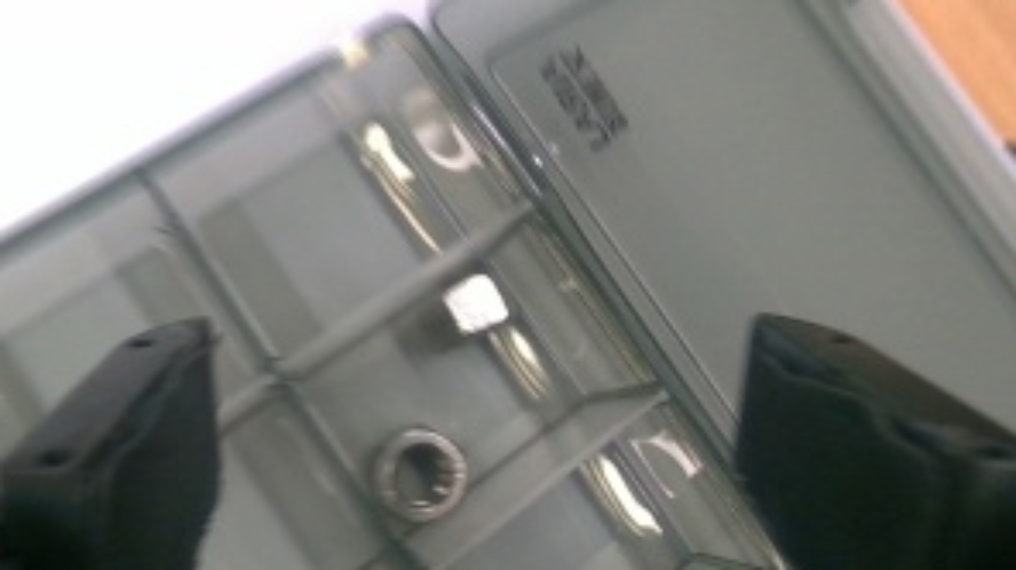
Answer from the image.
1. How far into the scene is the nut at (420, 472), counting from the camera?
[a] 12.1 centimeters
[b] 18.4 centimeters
b
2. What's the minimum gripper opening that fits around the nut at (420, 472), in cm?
2.2 centimeters
